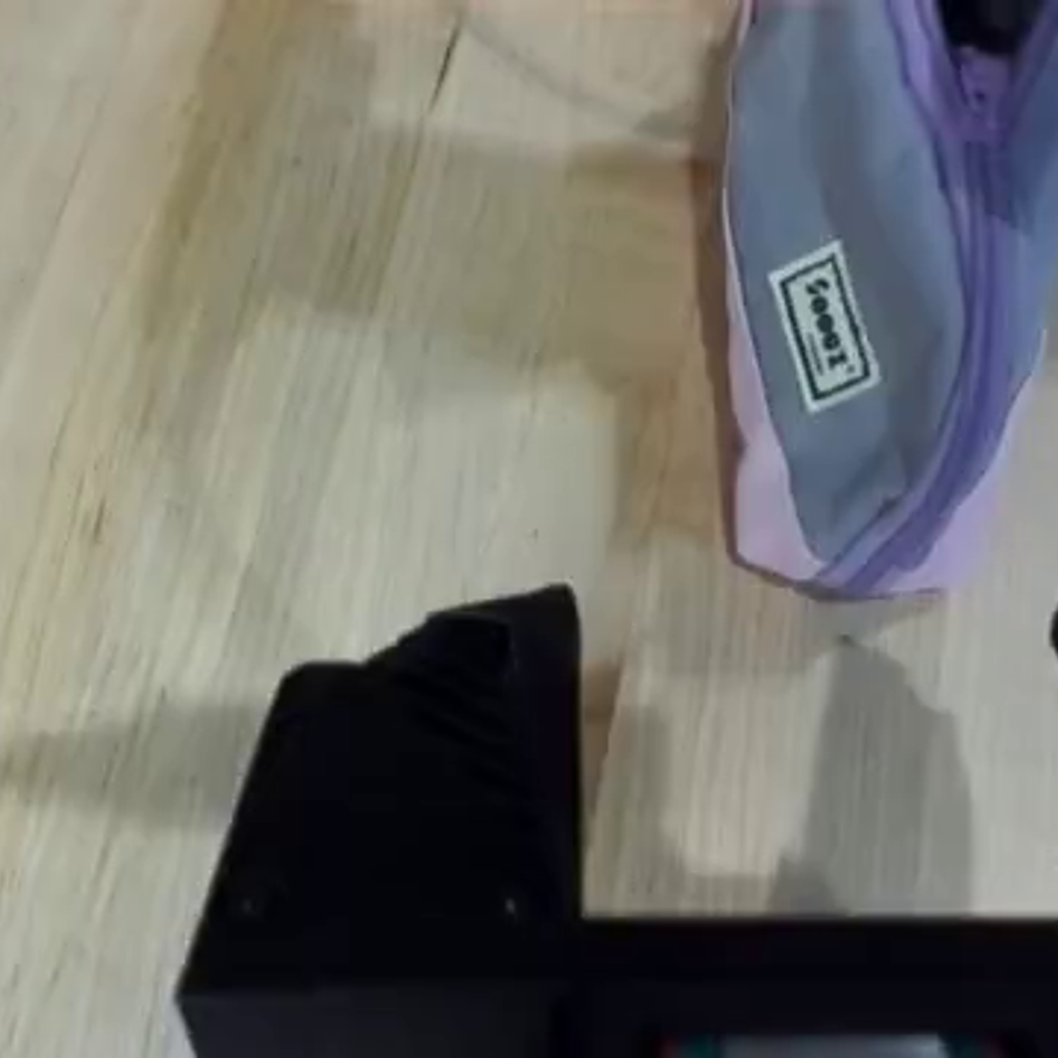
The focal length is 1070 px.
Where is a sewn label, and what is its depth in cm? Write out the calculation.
Pixel: (836, 365)
Edge pixels: (802, 257), (846, 401)
Size in the image = sqrt((846 - 802)^2 + (401 - 257)^2) = 151 px
Actual size ≈ 4.0 cm
Distance = focal length * actual size / size in the image = 1070 * 4.0 / 151 = 28.3 cm
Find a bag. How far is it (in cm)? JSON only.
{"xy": [900, 180], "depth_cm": 25.2}
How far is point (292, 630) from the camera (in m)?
0.287
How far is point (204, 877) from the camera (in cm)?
26.9
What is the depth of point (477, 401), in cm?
31.0
